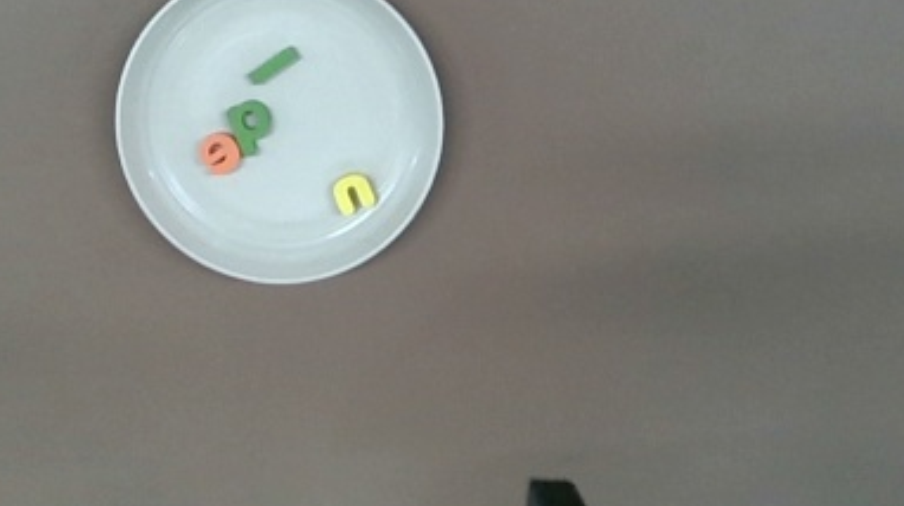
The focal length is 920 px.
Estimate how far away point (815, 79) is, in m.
0.57
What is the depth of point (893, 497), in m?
0.63
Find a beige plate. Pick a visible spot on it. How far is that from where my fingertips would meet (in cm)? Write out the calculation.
Where the fingertips would meet: at (265, 500), depth ≈ 16.4 cm
Beige plate: at (185, 218), depth ≈ 58.2 cm
Ahead = object depth - fingertip depth = 58.2 - 16.4 = 41.8 cm
Right of the fingertips ≈ -7.8 cm
Down from the fingertips ≈ -2.7 cm
Distance = √(ahead² + right² + down²) = √(41.8² + (-7.8)² + (-2.7)²) = 42.6 cm
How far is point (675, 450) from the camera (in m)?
0.63
